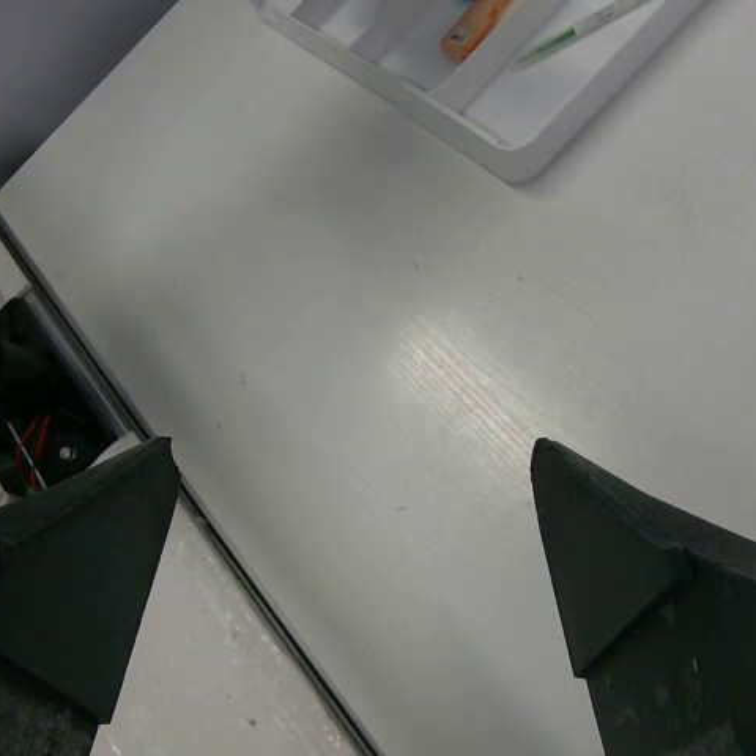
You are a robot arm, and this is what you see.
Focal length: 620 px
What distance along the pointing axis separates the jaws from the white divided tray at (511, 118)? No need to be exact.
Roughly 14in.

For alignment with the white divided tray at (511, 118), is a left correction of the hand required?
No.

